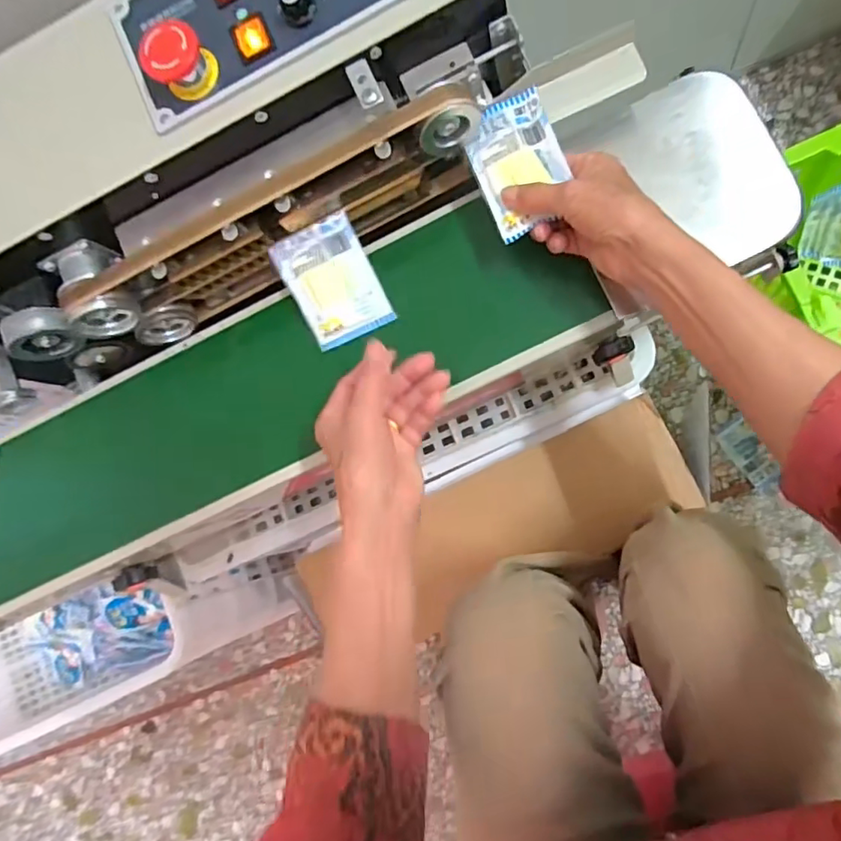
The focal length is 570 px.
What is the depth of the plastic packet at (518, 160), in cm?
41.8
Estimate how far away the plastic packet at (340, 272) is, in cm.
45.4
